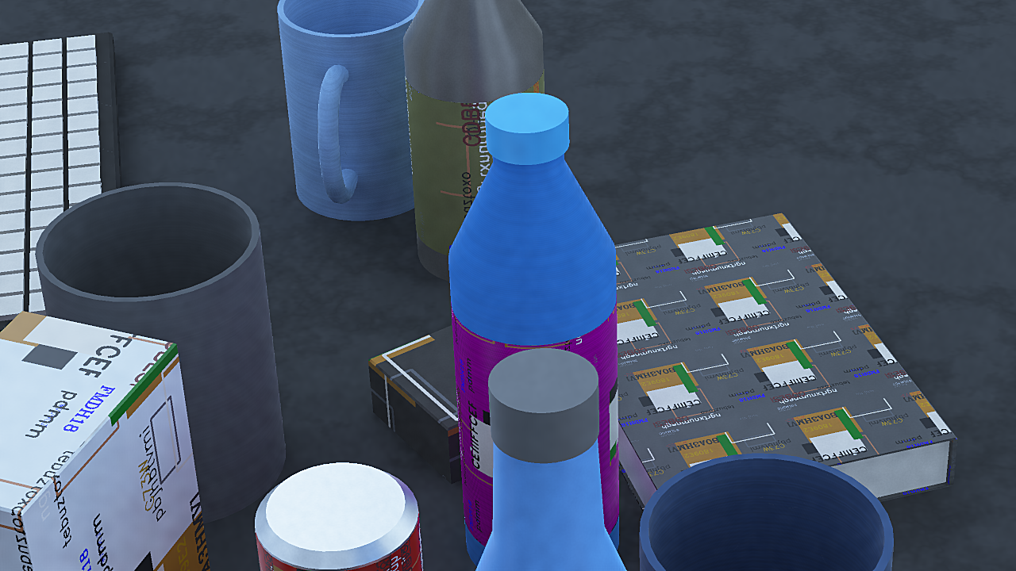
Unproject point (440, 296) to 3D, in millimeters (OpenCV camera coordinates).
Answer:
(-32, 5, 1045)

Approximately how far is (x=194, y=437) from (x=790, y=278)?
28.9cm

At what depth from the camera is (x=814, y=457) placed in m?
0.891

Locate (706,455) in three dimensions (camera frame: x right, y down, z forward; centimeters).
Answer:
(8.1, 7.0, 89.5)

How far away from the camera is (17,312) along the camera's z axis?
1.018m

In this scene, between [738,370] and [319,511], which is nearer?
[319,511]

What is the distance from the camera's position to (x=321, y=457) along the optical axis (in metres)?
0.945

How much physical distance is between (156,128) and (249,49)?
0.328ft

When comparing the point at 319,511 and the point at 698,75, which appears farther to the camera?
the point at 698,75

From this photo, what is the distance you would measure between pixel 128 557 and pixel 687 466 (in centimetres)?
25.4

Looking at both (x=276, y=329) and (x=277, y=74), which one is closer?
(x=276, y=329)

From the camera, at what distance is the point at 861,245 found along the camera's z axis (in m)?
1.070

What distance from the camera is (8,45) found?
124.7 centimetres

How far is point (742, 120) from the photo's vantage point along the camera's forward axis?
3.863 ft

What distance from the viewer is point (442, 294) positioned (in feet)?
3.436

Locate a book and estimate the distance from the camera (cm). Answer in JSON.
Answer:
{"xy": [760, 365], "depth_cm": 94.5}

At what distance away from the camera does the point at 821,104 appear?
1189 mm

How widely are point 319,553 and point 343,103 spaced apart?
0.420 meters
